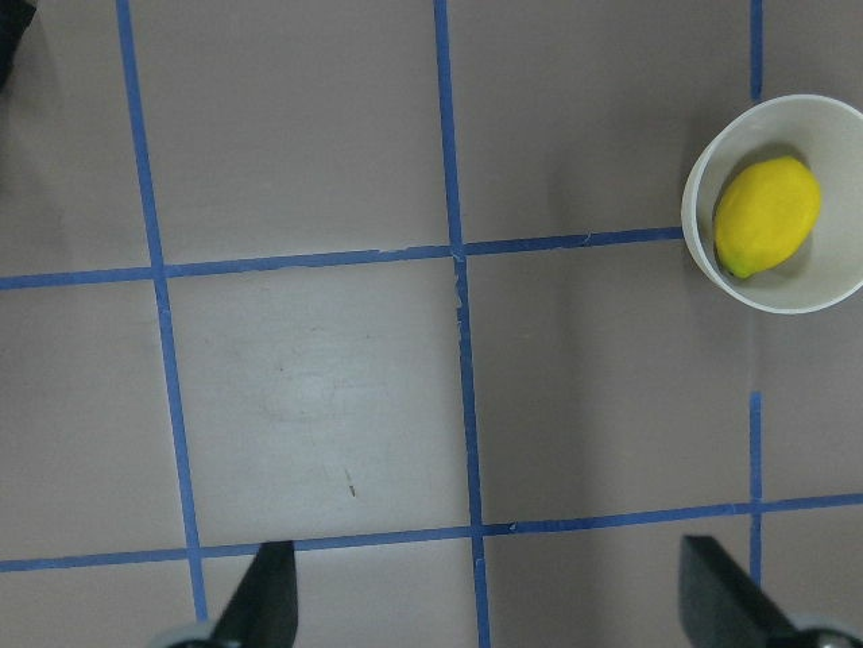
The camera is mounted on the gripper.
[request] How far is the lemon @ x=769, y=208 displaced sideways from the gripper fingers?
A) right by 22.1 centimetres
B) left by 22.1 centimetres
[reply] A
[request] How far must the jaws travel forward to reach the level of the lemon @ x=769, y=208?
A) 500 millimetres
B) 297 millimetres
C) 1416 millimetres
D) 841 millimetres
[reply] B
